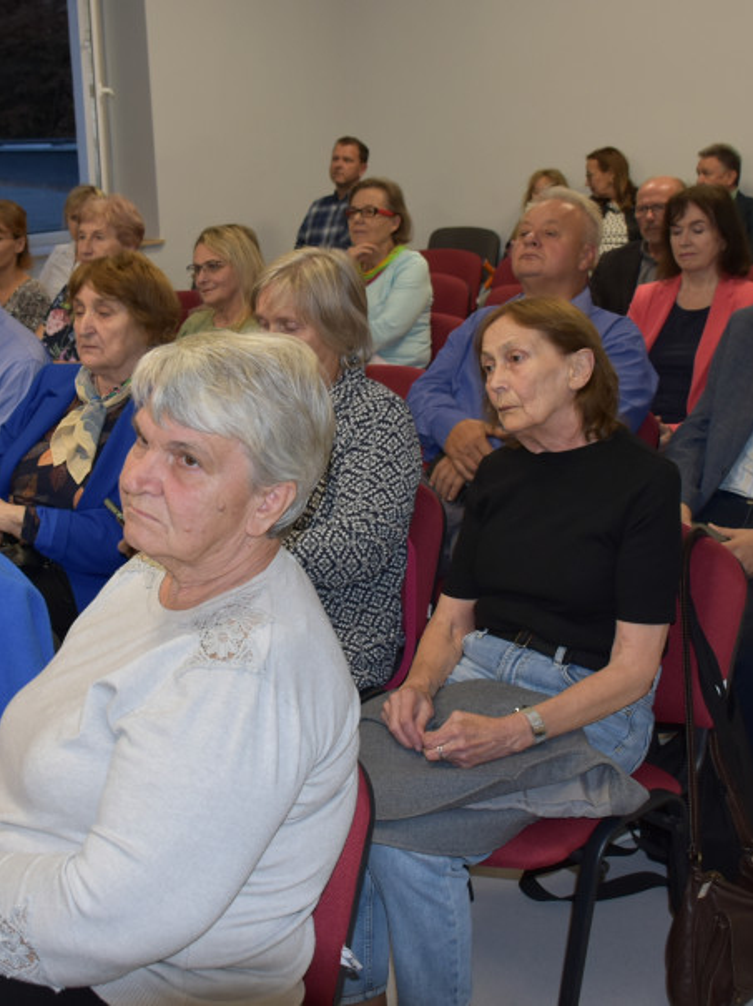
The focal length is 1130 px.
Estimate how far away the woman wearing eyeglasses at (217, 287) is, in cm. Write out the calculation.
Edge pixels: (232, 224), (217, 329)
Actual size ≈ 33.3 cm
Size in the image = √((232 − 217)² + (329 − 224)²) = 106 px
Distance from the camera = focal length × actual size / size in the image = 1130 × 33.3 / 106 = 355.0 cm
